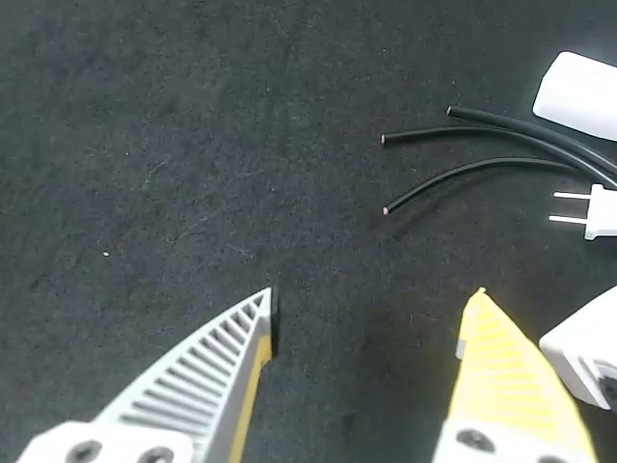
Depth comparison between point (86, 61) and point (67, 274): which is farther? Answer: Point (86, 61).
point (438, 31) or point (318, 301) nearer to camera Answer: Point (318, 301).
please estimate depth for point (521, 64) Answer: 237 millimetres.
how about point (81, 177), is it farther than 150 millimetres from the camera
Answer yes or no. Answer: Yes.
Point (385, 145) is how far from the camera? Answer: 221 millimetres.
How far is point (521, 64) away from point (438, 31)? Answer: 48 millimetres.
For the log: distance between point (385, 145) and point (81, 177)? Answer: 151 millimetres.
